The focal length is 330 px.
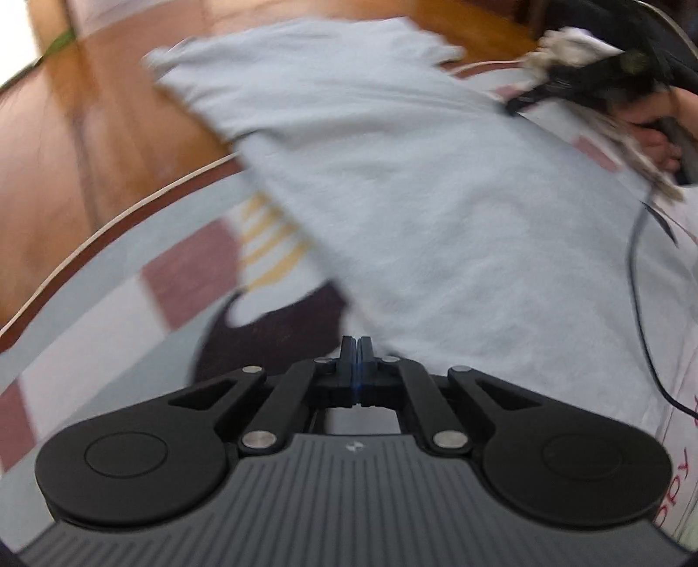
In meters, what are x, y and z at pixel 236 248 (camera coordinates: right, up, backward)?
(-0.078, 0.019, -0.209)

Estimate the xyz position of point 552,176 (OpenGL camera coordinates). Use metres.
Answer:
(0.183, 0.093, -0.251)

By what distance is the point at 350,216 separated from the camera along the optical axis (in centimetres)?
22.0

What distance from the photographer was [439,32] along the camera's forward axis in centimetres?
48.3

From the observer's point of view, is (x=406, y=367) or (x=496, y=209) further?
(x=496, y=209)

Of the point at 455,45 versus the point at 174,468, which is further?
the point at 455,45

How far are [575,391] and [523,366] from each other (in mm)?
45

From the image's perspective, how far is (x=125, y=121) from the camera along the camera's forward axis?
294 mm

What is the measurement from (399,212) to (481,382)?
149 mm

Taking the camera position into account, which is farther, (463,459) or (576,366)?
(576,366)

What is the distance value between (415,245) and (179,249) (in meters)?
0.160

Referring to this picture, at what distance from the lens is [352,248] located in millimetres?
211

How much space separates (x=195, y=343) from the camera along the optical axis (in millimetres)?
176

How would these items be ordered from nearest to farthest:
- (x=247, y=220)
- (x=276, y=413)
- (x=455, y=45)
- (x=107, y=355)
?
(x=276, y=413), (x=107, y=355), (x=247, y=220), (x=455, y=45)

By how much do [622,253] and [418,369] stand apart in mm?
253

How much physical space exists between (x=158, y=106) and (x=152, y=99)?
0.032 m

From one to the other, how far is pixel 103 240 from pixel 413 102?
318 millimetres

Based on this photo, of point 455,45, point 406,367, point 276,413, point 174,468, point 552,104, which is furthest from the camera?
point 455,45

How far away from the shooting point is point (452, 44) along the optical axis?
0.455 metres

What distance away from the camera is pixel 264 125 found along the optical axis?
25.4cm

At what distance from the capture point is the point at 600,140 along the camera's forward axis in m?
0.343

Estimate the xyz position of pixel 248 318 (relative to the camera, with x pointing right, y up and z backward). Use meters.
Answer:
(-0.062, -0.024, -0.187)

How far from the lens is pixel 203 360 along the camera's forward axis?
17.2cm
